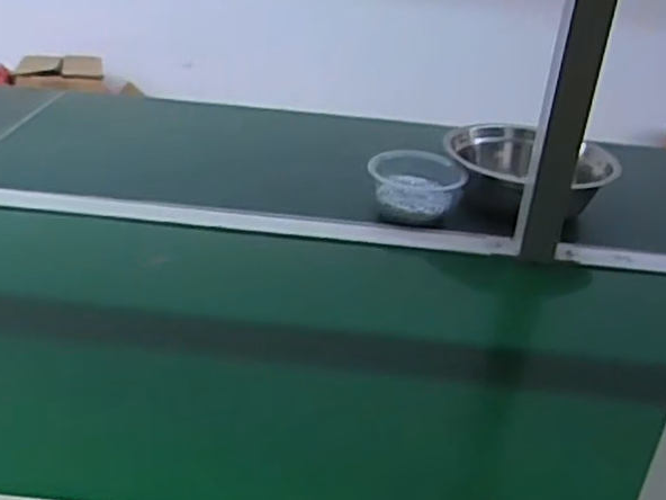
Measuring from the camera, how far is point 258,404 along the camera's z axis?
1.08 meters

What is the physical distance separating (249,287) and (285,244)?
0.09m

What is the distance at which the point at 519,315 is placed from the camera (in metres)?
0.85

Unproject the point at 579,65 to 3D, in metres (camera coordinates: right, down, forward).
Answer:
(0.237, -0.177, 0.728)

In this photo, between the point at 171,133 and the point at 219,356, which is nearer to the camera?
the point at 219,356

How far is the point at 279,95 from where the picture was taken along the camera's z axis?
7.412 ft

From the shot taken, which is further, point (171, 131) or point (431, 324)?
point (171, 131)

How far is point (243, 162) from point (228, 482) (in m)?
0.49

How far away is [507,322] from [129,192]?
2.193 ft

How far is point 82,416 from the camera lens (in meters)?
1.16

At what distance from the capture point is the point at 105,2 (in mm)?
2432

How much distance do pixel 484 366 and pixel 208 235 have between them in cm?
42.7

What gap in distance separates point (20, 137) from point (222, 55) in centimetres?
124.6

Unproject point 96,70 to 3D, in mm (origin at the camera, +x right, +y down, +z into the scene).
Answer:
(-667, -506, 2144)

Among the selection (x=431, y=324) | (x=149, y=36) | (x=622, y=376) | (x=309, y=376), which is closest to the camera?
(x=622, y=376)

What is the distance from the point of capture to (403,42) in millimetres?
1998

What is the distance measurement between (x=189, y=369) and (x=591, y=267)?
602mm

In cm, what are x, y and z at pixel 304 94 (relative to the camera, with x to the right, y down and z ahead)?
(-8.3, -45.3, 220.6)

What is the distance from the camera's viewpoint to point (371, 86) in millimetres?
2085

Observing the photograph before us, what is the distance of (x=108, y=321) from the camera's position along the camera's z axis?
1.15 metres

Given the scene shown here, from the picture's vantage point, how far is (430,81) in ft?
6.35

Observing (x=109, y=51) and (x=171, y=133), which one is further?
(x=109, y=51)

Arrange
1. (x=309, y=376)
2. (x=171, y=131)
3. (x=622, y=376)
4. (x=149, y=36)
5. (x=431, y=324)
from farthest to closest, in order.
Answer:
(x=149, y=36) > (x=171, y=131) > (x=309, y=376) > (x=431, y=324) > (x=622, y=376)
